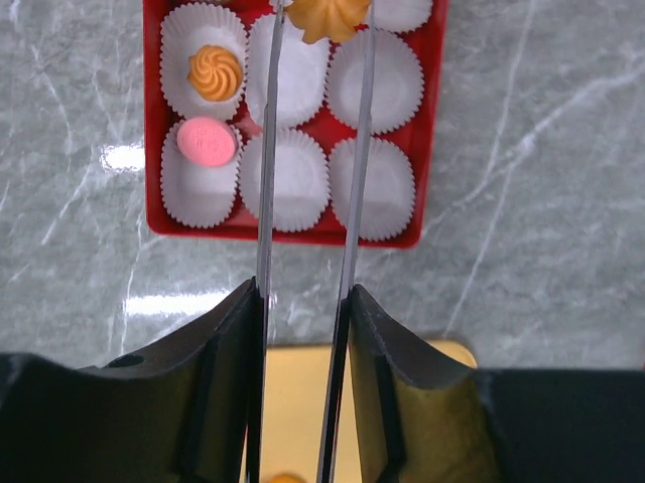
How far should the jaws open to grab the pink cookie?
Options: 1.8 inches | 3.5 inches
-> 1.8 inches
